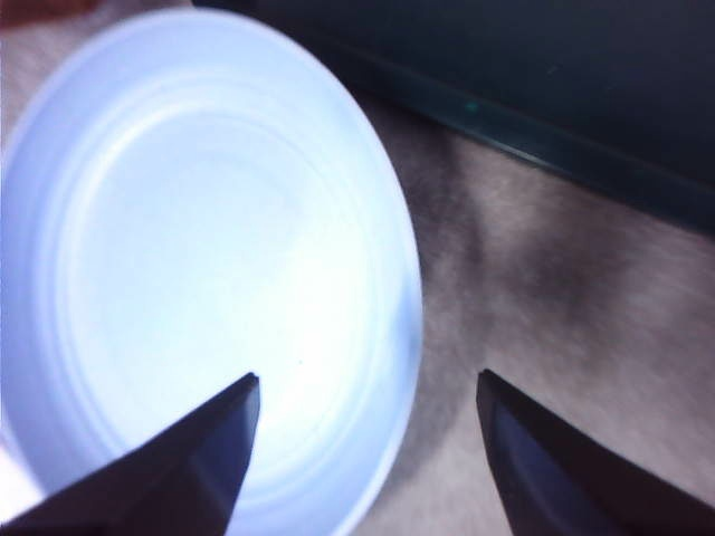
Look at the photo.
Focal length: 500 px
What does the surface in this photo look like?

It is a mottled grey-brown surface with darker patches.

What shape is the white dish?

Round, with a raised rim

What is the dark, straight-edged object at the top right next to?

It is next to a white, rimmed dish.

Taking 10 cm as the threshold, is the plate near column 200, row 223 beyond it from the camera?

yep

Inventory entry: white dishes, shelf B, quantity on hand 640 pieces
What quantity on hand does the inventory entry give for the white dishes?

The entry gives 640 pieces on hand.

